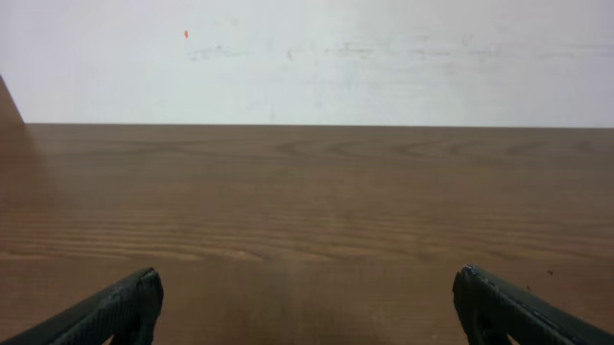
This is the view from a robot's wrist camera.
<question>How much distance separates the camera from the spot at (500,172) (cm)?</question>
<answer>about 47.4 cm</answer>
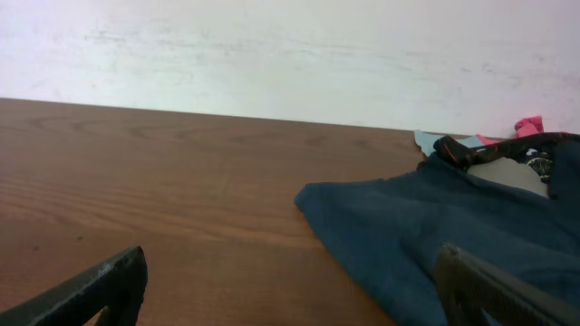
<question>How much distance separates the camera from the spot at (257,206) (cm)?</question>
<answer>about 37.8 cm</answer>
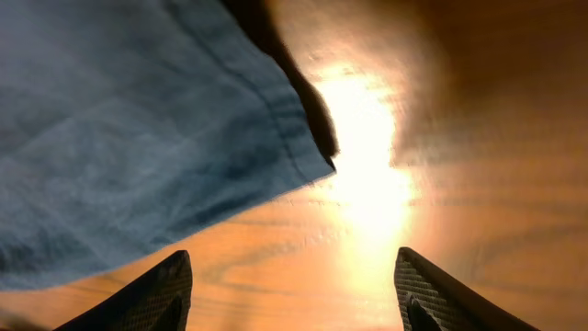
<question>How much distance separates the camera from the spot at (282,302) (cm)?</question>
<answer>about 18.7 cm</answer>
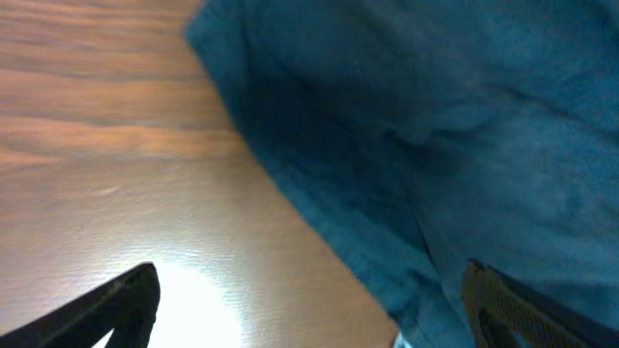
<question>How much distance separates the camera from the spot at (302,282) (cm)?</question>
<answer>about 20.0 cm</answer>
